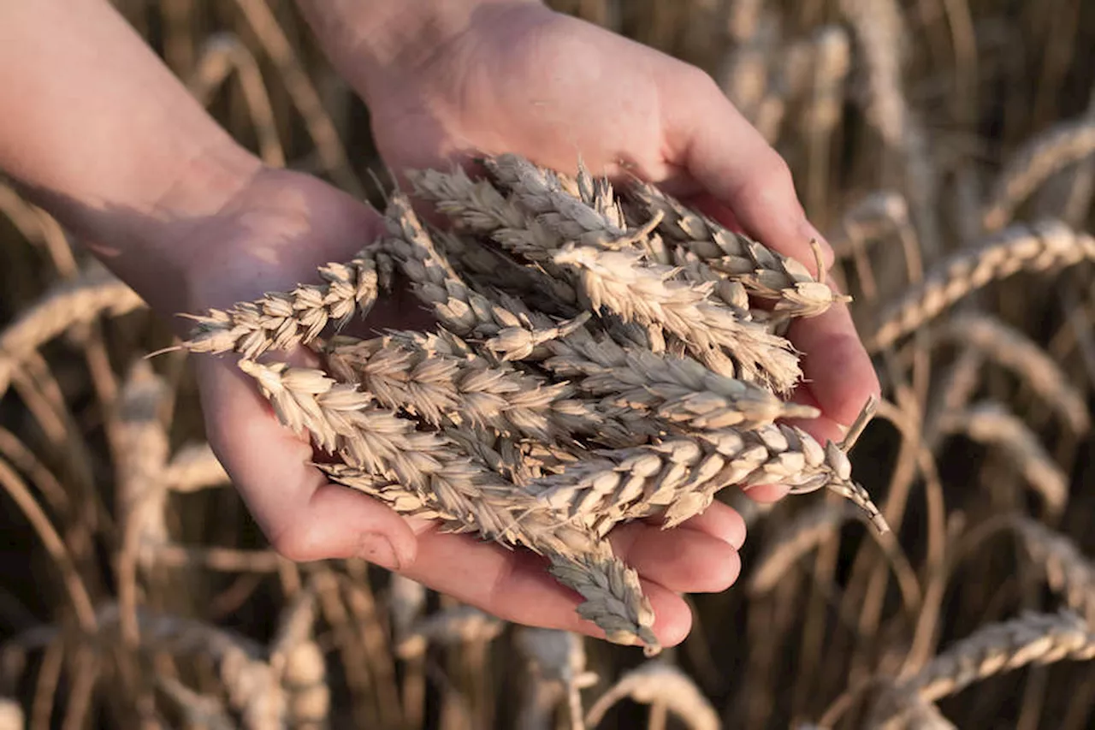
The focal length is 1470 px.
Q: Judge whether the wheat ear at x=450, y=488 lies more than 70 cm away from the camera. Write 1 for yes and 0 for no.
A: 0
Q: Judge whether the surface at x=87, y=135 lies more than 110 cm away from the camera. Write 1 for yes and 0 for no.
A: 0
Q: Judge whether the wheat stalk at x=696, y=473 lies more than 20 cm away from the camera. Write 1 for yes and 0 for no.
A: 1
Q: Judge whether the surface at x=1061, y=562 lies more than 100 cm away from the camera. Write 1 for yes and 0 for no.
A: 0
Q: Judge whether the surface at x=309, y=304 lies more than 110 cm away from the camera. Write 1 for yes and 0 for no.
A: 0
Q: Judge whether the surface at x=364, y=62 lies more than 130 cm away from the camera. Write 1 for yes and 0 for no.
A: 0
